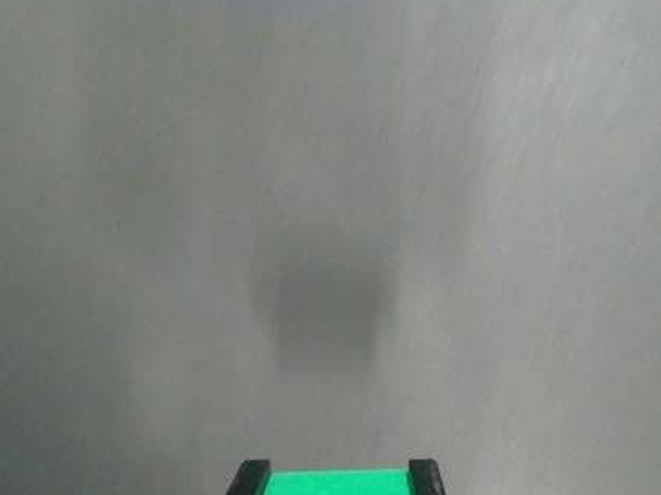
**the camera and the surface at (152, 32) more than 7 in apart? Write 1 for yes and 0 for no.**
1

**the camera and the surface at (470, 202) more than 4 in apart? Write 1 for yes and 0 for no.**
1

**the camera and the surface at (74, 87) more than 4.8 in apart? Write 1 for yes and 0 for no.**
1

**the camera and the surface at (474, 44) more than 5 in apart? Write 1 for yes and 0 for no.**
1

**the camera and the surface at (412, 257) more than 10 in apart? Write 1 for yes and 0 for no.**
0

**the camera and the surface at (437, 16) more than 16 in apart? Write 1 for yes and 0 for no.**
0

